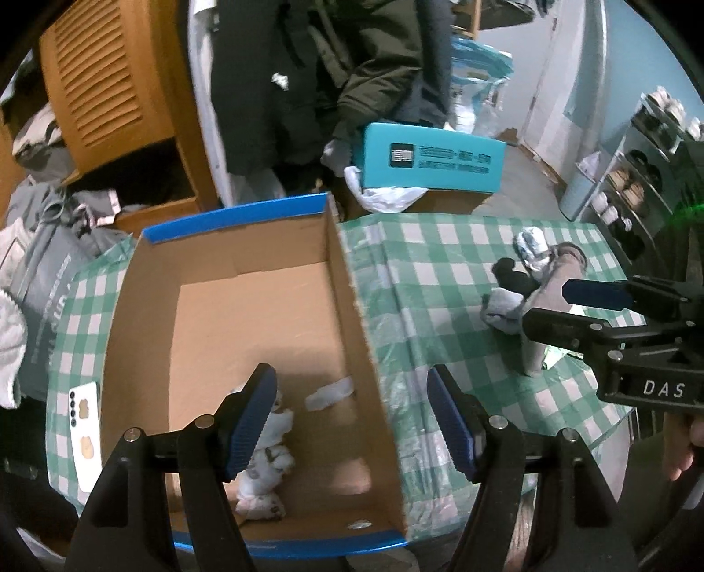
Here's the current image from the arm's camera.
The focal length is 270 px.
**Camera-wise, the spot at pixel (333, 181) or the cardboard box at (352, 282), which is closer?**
cardboard box at (352, 282)

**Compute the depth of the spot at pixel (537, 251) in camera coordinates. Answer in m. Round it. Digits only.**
0.34

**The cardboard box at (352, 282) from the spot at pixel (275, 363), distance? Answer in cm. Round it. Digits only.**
14

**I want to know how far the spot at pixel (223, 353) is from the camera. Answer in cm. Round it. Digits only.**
28

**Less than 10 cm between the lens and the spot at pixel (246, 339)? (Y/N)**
N

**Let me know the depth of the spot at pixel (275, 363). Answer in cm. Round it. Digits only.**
28

